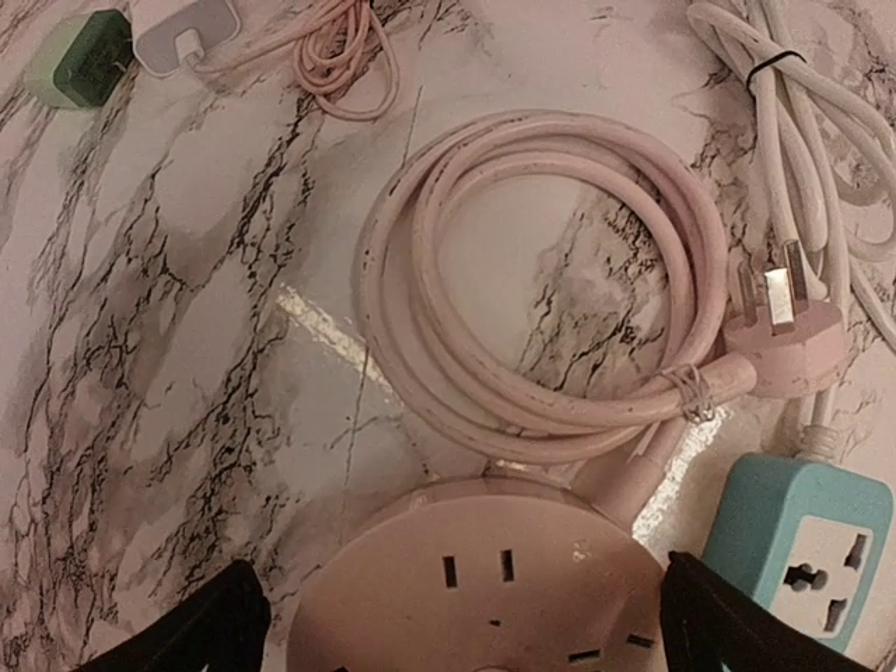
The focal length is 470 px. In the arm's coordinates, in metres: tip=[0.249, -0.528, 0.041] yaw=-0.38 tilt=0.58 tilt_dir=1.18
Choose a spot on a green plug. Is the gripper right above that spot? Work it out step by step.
Green plug: at (98, 45)
Going straight down, the gripper lands at: (461, 588)
Offset right in the picture ≈ -0.148 m
Offset up in the picture ≈ 0.184 m
Picture right, in the arm's axes = (cos(yaw), sin(yaw)) = (cos(-0.38), sin(-0.38)) = (0.929, -0.371)
Picture up, in the arm's axes = (-sin(yaw), cos(yaw)) = (0.371, 0.929)
Move = offset right · picture right + offset up · picture up = -0.148 · (0.929, -0.371) + 0.184 · (0.371, 0.929) = (-0.069, 0.226) m
Goal = tip + move = (0.249, -0.528) + (-0.069, 0.226) = (0.180, -0.302) m
Length of the move = √((-0.069)² + 0.226²) = 0.236 m
Lined up (within 0.02 m)? 0.236 ≥ 0.02, so no
